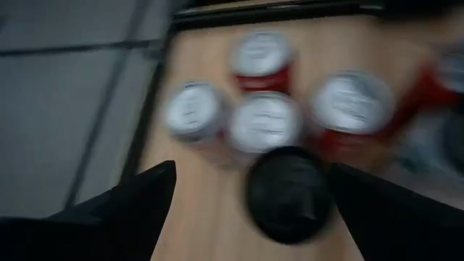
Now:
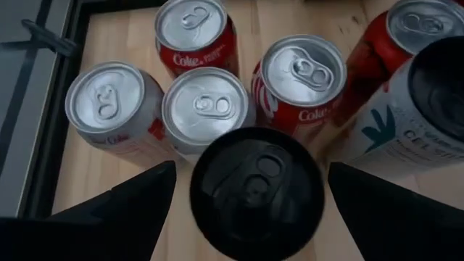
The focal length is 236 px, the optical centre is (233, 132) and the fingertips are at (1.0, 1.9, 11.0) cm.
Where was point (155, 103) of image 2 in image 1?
[223, 116]
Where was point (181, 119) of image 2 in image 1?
[242, 130]
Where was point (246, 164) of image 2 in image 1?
[284, 172]
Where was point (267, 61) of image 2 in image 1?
[319, 90]
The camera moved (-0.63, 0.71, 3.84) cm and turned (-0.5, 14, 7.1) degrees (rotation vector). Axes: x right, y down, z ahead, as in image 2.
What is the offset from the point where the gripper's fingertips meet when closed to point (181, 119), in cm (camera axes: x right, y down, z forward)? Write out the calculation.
Same point in image 1: (242, 130)
Lens distortion: small, but the parallax is too slight for a reliable depth
Estimated depth ≈ 14.6 cm
Right of the camera = (x − centre x) × depth / focal length = (181 − 233) × 14.6 / 236 = -3.2 cm
Down from the camera = (y − centre y) × depth / focal length = (119 − 132) × 14.6 / 236 = -0.8 cm
Offset = (right, down, depth) − fingertips = (-3.2, -0.8, 14.6) − (1.0, 1.9, 11.0) = (-4.2, -2.7, 3.6) cm
Between the fingers? no
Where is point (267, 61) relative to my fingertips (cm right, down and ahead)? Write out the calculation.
Same point in image 1: (319, 90)
Lens distortion: small
Corrected for the turn = (319, 90) rotated by (0.5, -14, -7.1) degrees = (253, 84)
Shift in y = 84 − 61 = 23 px
Pixels from centre = 84 − 132 = -48 px
Depth = (focal length × move down − pixels from centre × move ahead) / shift = (236 × 0.71 − (-48) × 3.84) / 23 = (167.56 − (-184.32)) / 23 = 351.88 / 23 = 15.3 cm
Right of the camera = (x − centre x) × depth / focal length = (267 − 233) × 15.3 / 236 = 2.2 cm
Down from the camera = (y − centre y) × depth / focal length = (61 − 132) × 15.3 / 236 = -4.6 cm
Offset = (right, down, depth) − fingertips = (2.2, -4.6, 15.3) − (1.0, 1.9, 11.0) = (1.2, -6.5, 4.3) cm
Between the fingers? no
